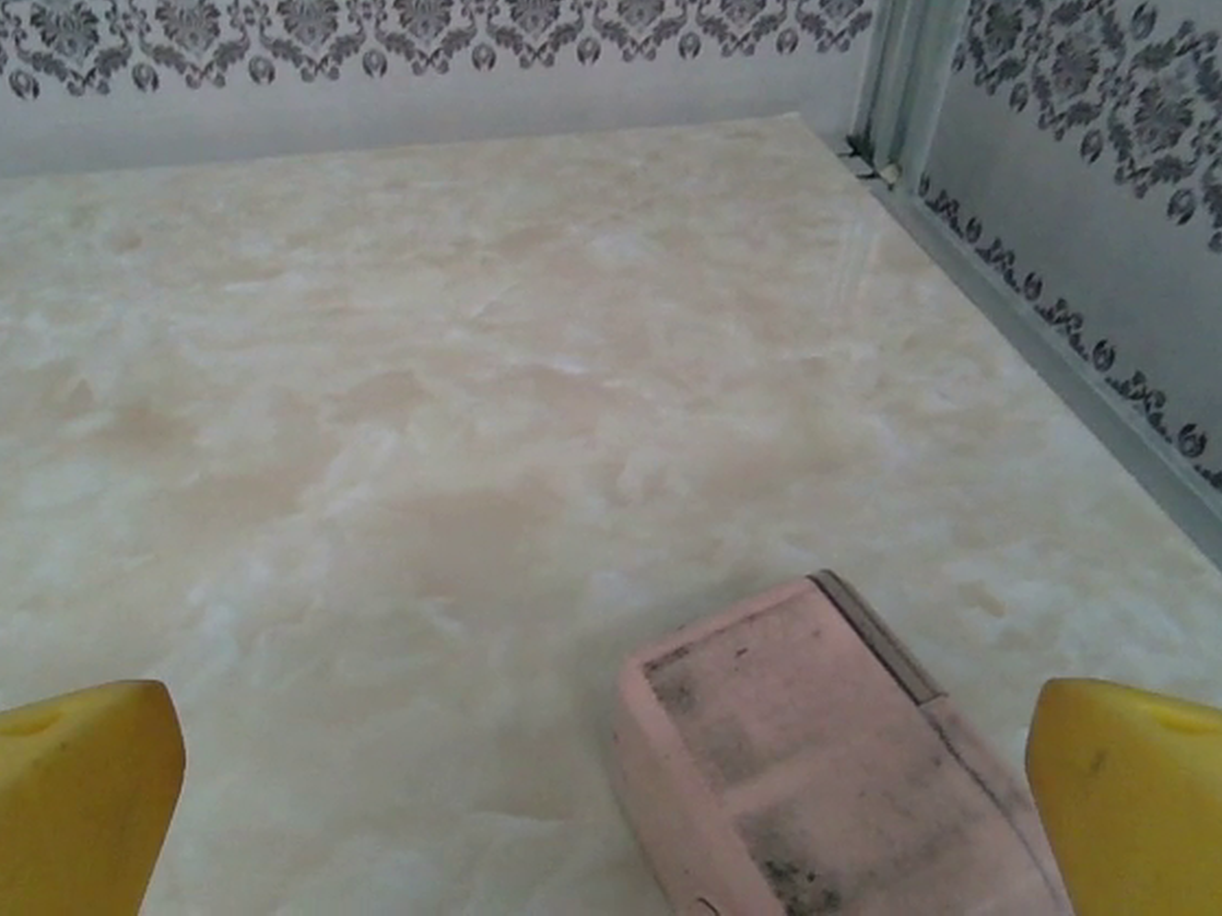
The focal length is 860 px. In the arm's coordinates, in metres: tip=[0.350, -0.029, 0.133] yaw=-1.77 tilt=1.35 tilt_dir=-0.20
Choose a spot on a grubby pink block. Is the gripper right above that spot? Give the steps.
Grubby pink block: at (842, 764)
Where the gripper would land: below the picture
Gap right in the picture ≈ 0.044 m
Gap up in the picture ≈ 0.030 m
Picture right, in the arm's axes = (cos(yaw), sin(yaw)) = (cos(-1.77), sin(-1.77)) = (-0.198, -0.980)
Picture up, in the arm's axes = (-sin(yaw), cos(yaw)) = (0.980, -0.198)
Move = gap right × picture right + gap up × picture up = 0.044 × (-0.198, -0.980) + 0.030 × (0.980, -0.198) = (0.021, -0.049) m
Goal = tip + move = (0.350, -0.029) + (0.021, -0.049) = (0.371, -0.078) m
Distance to move = √(0.021² + (-0.049)²) = 0.053 m
Lined up (within 0.02 m)? 0.053 ≥ 0.02, so no
